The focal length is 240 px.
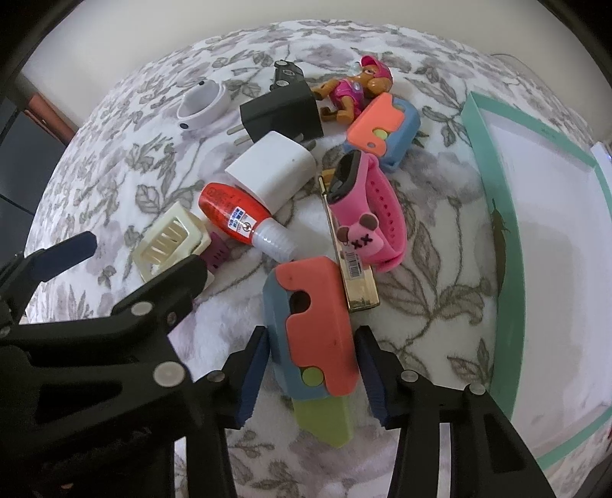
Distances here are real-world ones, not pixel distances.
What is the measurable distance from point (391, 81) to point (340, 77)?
2.38 inches

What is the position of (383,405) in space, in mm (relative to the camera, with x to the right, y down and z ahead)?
(24, 44, 66)

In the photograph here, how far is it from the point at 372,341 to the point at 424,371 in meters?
0.046

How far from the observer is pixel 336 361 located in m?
0.100

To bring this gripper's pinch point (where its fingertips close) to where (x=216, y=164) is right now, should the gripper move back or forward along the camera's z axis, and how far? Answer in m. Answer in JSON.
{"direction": "forward", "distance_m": 0.034}

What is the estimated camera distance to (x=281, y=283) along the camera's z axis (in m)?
0.113

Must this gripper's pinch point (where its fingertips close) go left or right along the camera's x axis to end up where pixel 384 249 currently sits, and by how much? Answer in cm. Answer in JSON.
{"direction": "right", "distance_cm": 3.1}

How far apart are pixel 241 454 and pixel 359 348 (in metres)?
0.106

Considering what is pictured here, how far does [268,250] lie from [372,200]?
2.49 inches

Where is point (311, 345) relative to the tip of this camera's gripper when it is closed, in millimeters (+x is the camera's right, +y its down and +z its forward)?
(0, -2, -26)

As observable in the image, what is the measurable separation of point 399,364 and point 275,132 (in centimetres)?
14.5

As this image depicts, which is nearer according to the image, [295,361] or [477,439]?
[477,439]

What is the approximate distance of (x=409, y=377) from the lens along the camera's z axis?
71mm

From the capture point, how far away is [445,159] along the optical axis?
13.9 centimetres

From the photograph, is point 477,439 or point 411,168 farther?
point 411,168

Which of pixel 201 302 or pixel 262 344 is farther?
pixel 201 302

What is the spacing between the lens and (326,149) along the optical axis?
0.500 feet

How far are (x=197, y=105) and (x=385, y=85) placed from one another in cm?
18.5

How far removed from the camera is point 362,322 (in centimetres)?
12.4

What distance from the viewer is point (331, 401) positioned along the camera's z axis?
10.2 centimetres

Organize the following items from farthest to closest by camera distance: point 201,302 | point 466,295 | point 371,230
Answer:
point 201,302, point 466,295, point 371,230

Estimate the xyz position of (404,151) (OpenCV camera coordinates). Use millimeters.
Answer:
(63, -78, 133)

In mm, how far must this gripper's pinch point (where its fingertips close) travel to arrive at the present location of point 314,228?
62

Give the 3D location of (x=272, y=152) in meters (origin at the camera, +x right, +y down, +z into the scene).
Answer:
(-0.023, -0.070, 0.127)

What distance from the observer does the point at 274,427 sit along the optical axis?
0.377ft

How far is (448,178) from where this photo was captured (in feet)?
0.445

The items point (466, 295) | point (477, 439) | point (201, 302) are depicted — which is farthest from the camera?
point (201, 302)
